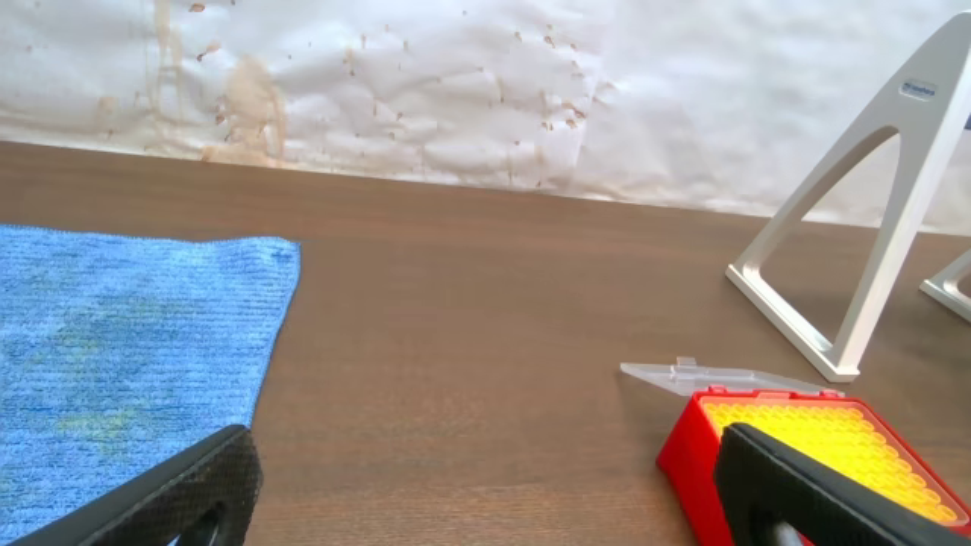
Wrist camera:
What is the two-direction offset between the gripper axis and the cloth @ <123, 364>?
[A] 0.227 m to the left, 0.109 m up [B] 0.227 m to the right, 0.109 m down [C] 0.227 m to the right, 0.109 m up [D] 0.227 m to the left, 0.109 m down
[D]
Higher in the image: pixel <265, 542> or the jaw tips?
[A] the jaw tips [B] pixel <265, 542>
[A]
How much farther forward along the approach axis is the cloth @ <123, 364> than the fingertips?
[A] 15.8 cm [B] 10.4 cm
[A]
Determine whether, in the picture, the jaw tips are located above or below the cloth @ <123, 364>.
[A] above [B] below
[B]
